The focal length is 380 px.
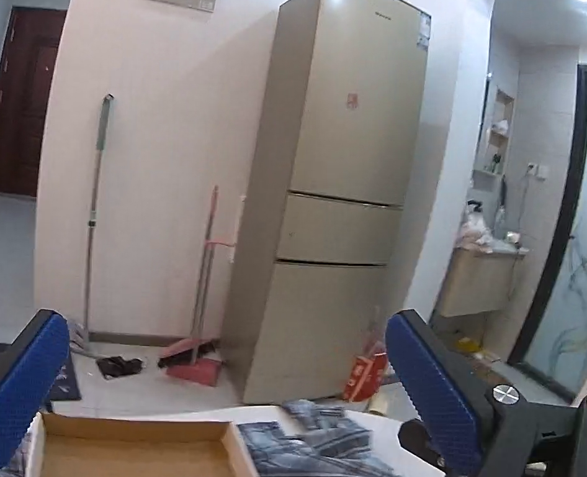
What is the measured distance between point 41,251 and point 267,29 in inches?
56.82

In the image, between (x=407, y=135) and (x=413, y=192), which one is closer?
(x=407, y=135)

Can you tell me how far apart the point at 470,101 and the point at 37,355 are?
1920mm

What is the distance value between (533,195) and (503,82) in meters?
0.815

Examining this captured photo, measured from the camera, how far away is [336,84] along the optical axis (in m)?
1.242

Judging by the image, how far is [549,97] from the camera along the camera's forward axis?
6.999ft

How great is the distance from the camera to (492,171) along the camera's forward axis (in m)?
2.422

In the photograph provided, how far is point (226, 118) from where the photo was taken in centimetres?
160.1

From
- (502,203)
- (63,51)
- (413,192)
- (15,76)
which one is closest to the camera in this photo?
(63,51)

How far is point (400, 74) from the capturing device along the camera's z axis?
132.8 centimetres

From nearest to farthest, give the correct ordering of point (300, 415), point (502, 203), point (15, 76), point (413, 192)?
point (300, 415) → point (413, 192) → point (502, 203) → point (15, 76)

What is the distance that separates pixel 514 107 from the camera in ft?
7.879

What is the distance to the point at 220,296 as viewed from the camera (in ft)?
5.991

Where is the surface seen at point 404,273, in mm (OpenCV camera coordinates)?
(545, 176, 1813)

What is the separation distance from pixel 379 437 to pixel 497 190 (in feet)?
8.055

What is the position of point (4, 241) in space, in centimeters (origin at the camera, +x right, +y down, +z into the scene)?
(-219.0, 7.4, 231.8)

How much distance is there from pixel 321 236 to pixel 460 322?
6.335ft

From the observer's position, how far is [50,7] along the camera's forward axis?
2896 mm

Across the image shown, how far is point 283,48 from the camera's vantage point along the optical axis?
145.1 centimetres

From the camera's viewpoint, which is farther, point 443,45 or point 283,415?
point 443,45

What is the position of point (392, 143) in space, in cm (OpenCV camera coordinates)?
(38.7, -35.1, 140.1)

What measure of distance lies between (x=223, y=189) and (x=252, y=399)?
939 mm

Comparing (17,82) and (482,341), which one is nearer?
(482,341)
